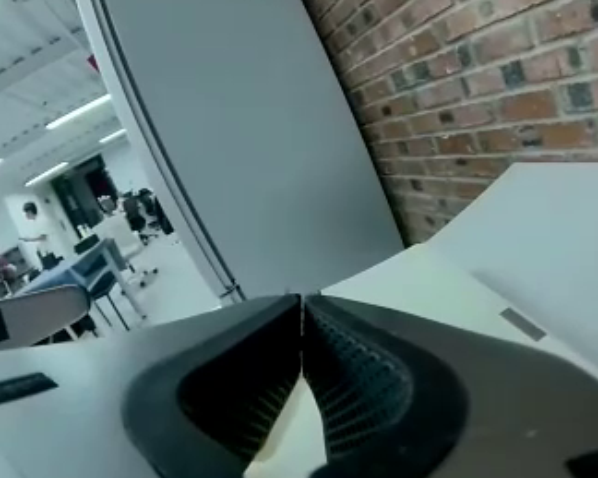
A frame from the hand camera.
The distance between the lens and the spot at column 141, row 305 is 268 centimetres.
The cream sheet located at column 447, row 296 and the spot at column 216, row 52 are 66 centimetres apart.
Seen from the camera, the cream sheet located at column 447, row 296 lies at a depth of 23 centimetres.
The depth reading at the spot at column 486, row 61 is 37 centimetres.
